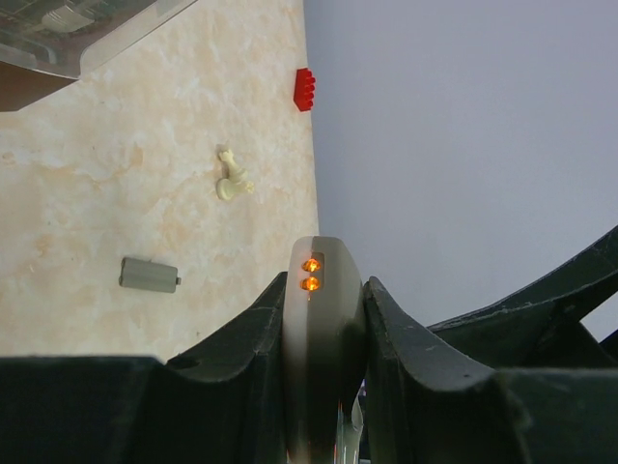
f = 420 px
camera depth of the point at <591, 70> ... 63.4 centimeters.
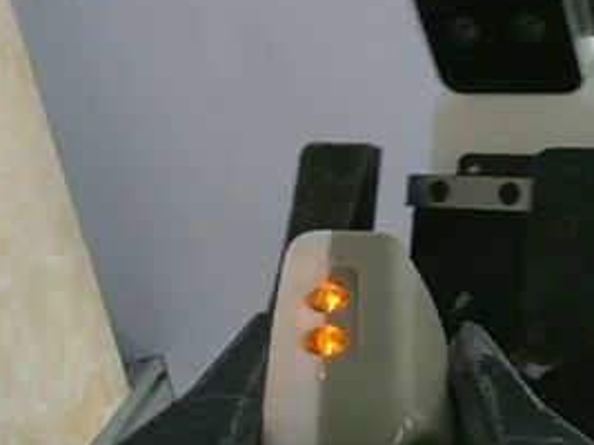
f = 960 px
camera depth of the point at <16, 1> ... 74.6 centimeters.
